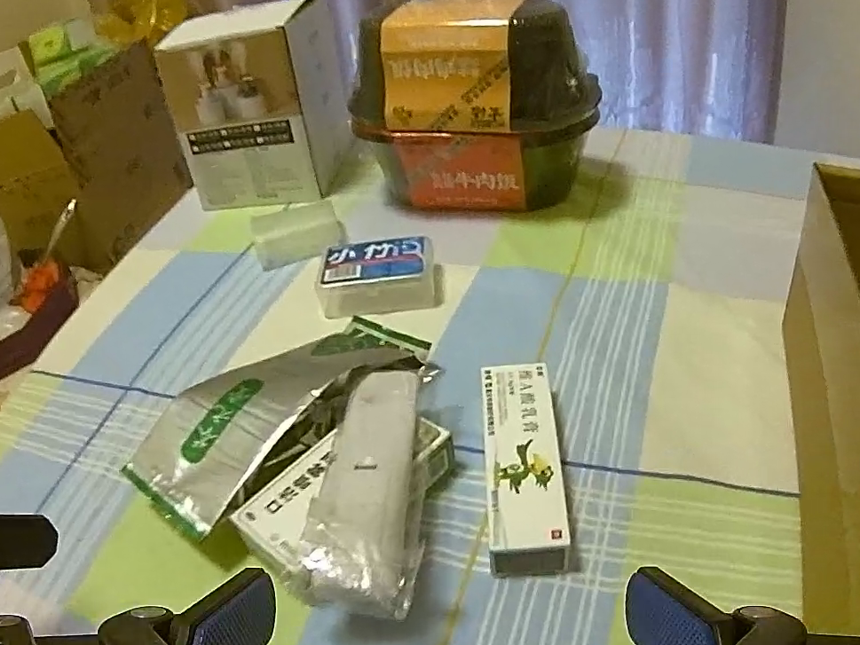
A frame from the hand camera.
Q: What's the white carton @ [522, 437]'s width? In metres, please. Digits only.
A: 0.039
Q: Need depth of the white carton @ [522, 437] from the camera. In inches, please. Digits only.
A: 13.7
